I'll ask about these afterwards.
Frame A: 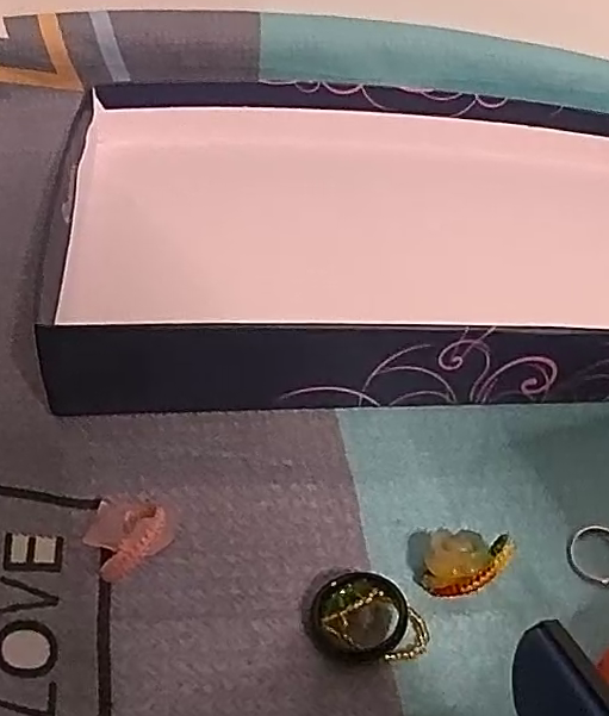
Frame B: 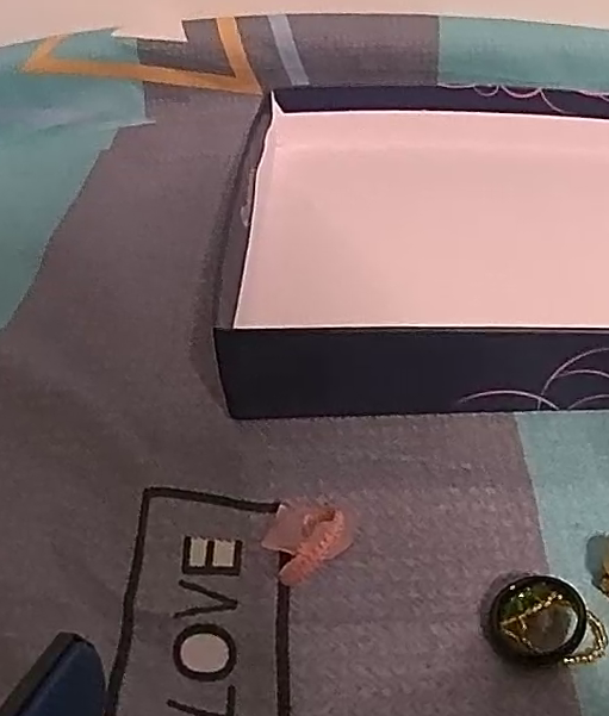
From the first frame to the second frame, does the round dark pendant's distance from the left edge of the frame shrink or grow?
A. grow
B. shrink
A
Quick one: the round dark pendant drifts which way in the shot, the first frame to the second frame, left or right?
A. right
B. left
A
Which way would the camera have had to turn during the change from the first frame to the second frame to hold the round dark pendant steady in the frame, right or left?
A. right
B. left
A
